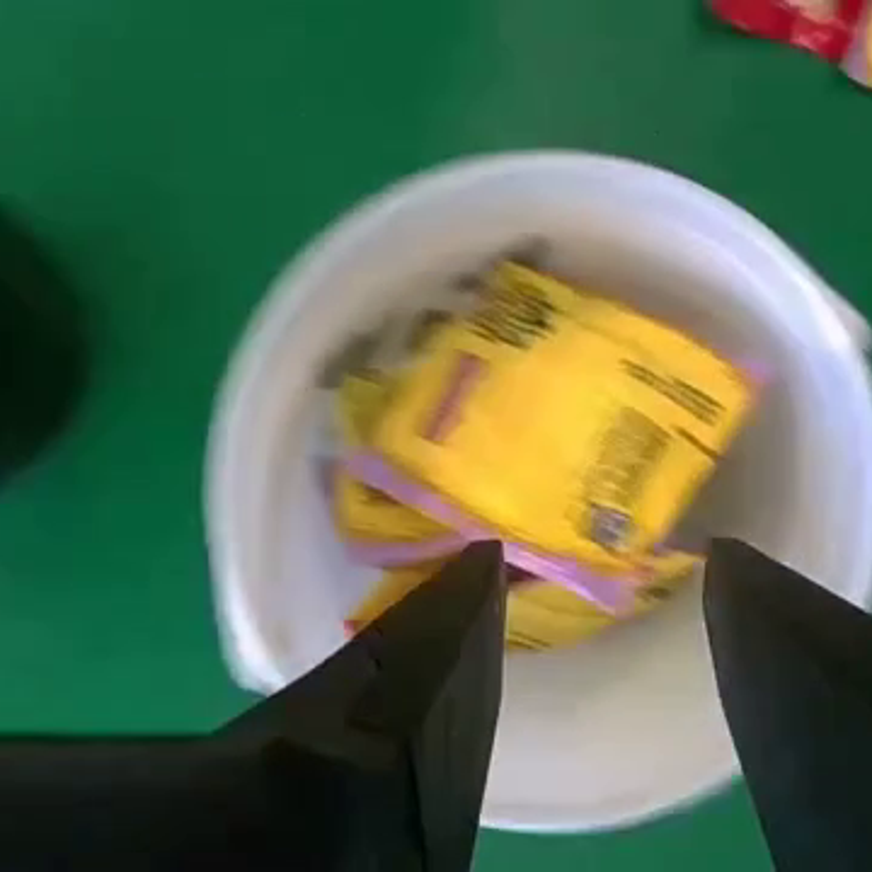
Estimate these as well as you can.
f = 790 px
[request] Seen through the back of a slide of this image, which side holds the white bucket near (829, 461), right or left?
[A] left [B] right
[reply] [A]
[request] Pulling the white bucket near (829, 461) toward the side edge of the photo it's farthest from: left or right?
[A] right [B] left
[reply] [B]
